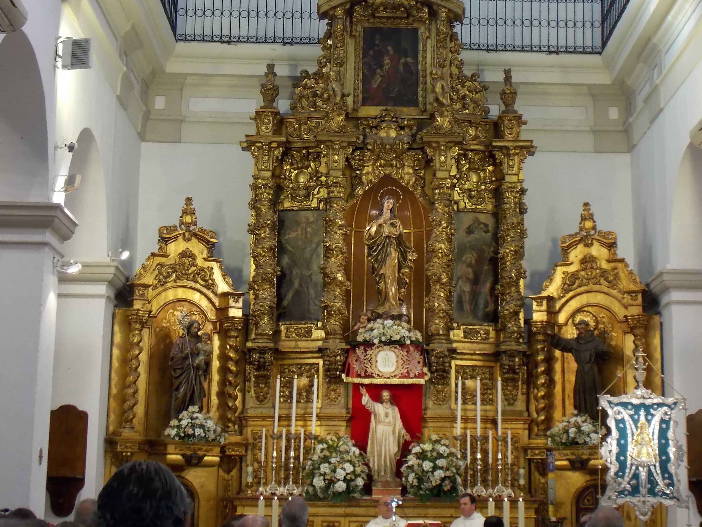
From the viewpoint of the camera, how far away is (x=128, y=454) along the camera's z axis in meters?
14.6

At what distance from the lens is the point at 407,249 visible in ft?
50.3

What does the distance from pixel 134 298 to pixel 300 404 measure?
91.8 inches

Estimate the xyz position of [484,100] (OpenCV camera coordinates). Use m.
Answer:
(1.69, -2.06, 15.84)

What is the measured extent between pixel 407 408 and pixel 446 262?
5.93ft

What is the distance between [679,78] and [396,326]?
4.29 m

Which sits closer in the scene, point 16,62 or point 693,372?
point 16,62

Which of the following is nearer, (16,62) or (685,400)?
(16,62)

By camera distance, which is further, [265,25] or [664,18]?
[265,25]

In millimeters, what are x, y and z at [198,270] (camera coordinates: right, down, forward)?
(-1848, 87, 15351)

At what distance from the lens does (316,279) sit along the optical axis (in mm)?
15454

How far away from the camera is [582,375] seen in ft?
48.4

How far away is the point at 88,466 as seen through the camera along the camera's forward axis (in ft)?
46.4

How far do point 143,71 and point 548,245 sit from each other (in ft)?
18.9

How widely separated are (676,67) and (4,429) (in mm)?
8123

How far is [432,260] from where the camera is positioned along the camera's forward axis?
15.1m

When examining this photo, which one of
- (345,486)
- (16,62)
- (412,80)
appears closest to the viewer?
(16,62)

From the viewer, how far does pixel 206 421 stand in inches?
568

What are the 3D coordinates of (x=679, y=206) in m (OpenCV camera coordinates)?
(3.74, -0.64, 14.16)

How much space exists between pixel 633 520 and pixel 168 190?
727cm

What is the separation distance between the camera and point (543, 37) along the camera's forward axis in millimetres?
17635

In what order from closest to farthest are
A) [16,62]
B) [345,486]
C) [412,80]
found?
[16,62], [345,486], [412,80]

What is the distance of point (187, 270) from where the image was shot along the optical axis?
15.3 metres
